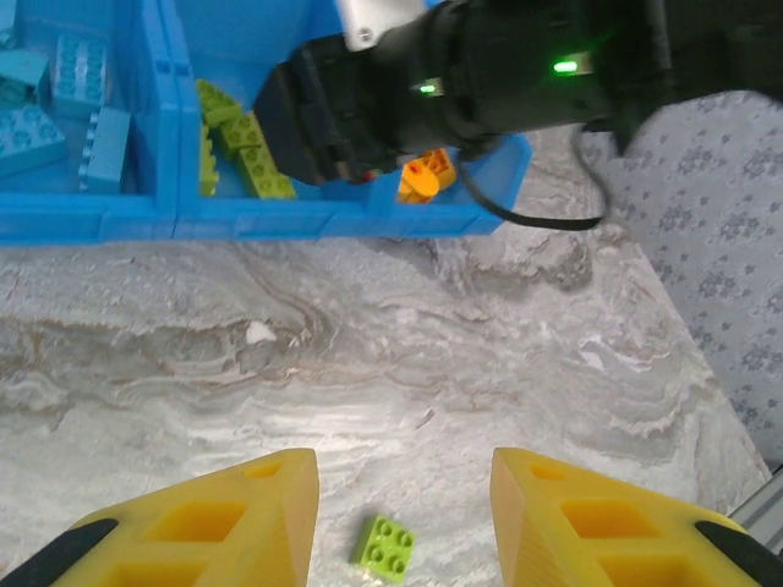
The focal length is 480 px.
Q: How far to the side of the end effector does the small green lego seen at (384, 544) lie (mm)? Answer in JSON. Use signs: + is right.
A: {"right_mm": -11}
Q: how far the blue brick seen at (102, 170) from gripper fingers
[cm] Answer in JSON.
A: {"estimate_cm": 31.9}
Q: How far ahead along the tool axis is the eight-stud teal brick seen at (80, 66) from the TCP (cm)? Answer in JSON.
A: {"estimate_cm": 32.4}
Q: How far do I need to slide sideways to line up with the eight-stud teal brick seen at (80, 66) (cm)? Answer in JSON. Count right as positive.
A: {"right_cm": -24.3}
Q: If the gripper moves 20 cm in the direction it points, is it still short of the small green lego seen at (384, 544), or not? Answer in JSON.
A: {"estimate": false}
